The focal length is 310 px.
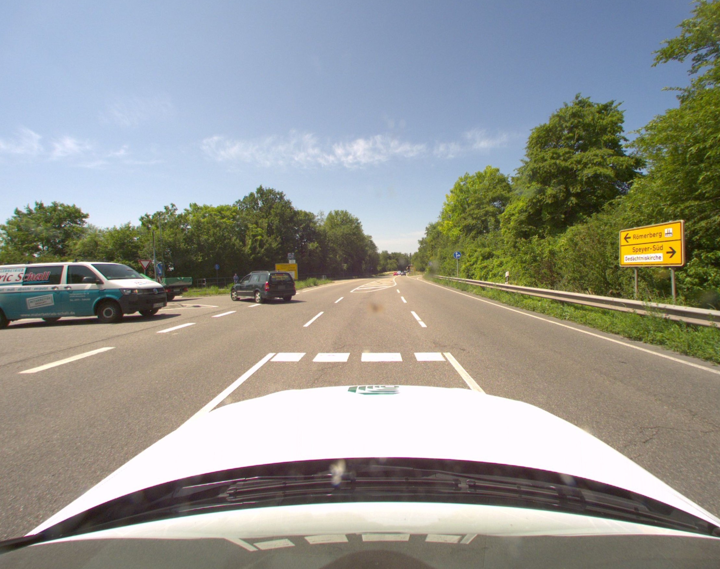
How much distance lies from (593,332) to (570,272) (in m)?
6.82

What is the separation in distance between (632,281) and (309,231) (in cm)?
5490

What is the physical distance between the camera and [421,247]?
2593 inches

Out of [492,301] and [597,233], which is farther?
[492,301]

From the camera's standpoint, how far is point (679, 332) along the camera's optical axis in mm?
5402

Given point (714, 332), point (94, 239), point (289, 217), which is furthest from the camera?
point (289, 217)

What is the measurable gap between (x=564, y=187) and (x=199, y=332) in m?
17.5

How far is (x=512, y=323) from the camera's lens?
845cm

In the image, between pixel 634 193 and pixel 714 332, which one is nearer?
pixel 714 332

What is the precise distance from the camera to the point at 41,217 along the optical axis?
3450 centimetres

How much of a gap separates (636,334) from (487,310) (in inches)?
186

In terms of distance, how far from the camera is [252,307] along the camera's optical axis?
1325 cm

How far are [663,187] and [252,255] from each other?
3938 centimetres

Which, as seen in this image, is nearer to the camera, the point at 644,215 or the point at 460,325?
the point at 460,325

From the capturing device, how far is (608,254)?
35.6 feet

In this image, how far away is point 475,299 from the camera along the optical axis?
1484 cm

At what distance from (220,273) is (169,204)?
445 inches

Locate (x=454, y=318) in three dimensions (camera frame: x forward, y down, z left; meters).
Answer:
(9.30, 0.99, -2.82)

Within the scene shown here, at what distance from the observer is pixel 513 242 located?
20.0 meters

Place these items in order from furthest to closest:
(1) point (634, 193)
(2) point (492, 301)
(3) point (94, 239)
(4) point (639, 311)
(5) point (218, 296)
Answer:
(3) point (94, 239) → (5) point (218, 296) → (2) point (492, 301) → (1) point (634, 193) → (4) point (639, 311)

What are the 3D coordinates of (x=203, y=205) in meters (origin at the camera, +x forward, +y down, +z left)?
(43.12, -10.72, 21.33)

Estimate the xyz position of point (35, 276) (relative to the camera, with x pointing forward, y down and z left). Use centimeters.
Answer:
(985, -25, 981)

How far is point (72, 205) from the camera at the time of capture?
35.3 meters
